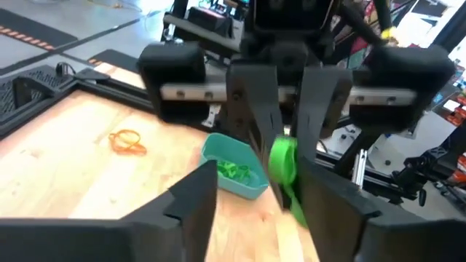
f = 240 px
**Question:** Quick sanity check: is the teal basket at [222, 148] closer than 50 centimetres to the end effector tips?
**Answer:** Yes.

